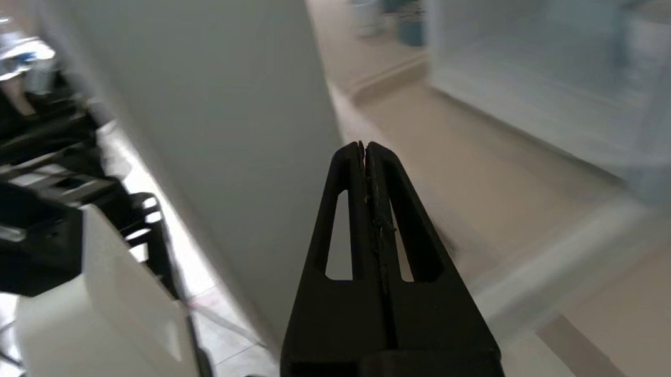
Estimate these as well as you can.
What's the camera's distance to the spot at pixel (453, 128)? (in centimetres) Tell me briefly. Somewhere near 62.0 centimeters.
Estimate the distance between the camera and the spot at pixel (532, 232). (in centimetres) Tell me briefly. Around 45.3 centimeters.
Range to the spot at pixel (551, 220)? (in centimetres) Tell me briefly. The depth is 45.7 centimeters.
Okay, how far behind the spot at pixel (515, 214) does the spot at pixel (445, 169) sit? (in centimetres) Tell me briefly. Roughly 8.8 centimeters.
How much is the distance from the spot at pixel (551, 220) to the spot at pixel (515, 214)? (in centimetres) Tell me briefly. Approximately 3.7 centimeters.
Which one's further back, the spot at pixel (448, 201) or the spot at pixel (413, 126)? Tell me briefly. The spot at pixel (413, 126) is more distant.
